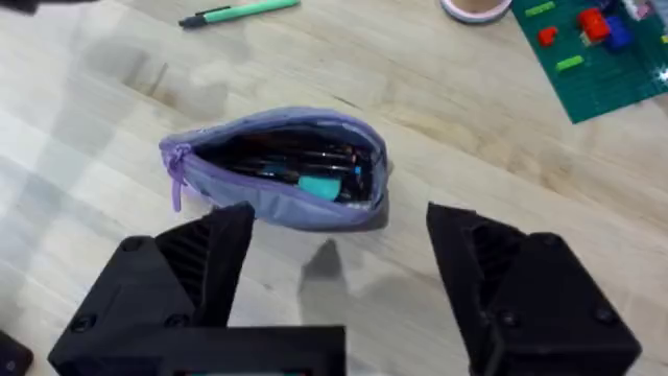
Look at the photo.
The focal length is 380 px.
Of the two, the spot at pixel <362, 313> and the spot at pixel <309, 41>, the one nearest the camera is the spot at pixel <362, 313>.
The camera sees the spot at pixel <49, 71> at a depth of 46.5 cm.
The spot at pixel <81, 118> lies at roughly 44.6 cm from the camera.
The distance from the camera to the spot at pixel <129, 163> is 42.8 cm.
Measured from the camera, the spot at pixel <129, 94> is 44.7 cm away.
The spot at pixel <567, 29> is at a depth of 40.9 cm.
